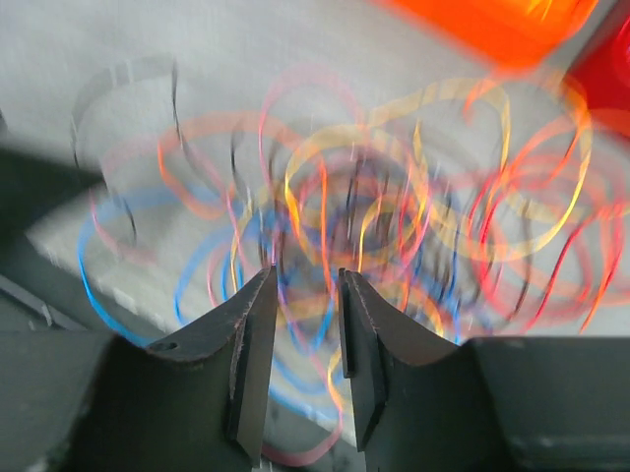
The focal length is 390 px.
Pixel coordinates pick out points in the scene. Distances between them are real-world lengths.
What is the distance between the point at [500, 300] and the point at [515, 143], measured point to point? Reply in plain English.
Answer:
Straight-line distance, the point at [500, 300] to the point at [515, 143]: 11.1 cm.
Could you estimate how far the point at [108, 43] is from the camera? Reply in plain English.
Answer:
The z-distance from the camera to the point at [108, 43] is 28.7 cm.
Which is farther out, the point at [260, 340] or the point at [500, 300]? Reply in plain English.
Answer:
Of the point at [260, 340] and the point at [500, 300], the one with the larger depth is the point at [500, 300].
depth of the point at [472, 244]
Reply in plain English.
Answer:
The camera is separated from the point at [472, 244] by 26.4 cm.
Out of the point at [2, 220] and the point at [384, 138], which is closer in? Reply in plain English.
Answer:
Depth-wise, of the point at [2, 220] and the point at [384, 138], the nearer is the point at [2, 220].
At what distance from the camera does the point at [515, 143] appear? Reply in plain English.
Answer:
The camera sees the point at [515, 143] at a depth of 27.1 cm.
